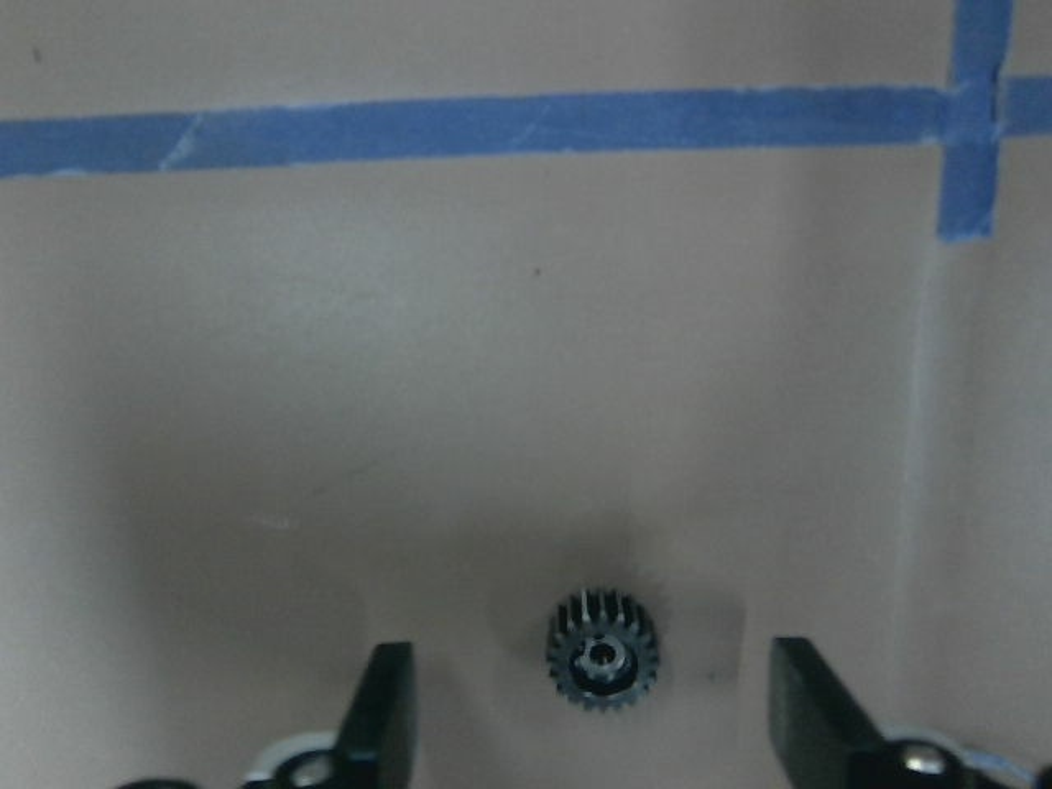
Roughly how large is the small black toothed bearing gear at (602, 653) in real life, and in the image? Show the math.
Physical span ≈ 2.3 cm
Endpoints: (602, 589), (602, 709)
Span in pixels = 709 - 589 = 120 px
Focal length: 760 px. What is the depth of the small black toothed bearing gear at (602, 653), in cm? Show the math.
Distance = focal length × physical span / span in pixels = 760 × 2.3 / 120 = 14.6 cm
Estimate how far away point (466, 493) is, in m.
0.150
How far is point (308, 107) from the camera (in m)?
0.135
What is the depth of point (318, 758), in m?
0.107
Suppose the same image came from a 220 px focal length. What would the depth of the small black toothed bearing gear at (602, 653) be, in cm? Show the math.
Distance = focal length × physical span / span in pixels = 220 × 2.3 / 120 = 4.2 cm
